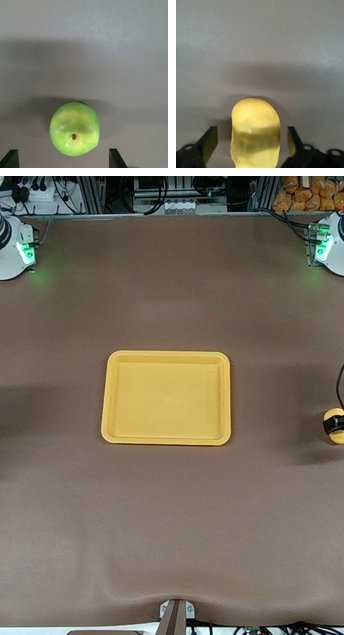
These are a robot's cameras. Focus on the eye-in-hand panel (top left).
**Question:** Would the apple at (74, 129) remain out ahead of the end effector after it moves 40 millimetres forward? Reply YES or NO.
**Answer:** YES

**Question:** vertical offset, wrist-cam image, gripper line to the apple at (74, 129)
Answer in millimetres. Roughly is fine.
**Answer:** up 7 millimetres

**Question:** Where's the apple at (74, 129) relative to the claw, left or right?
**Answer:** right

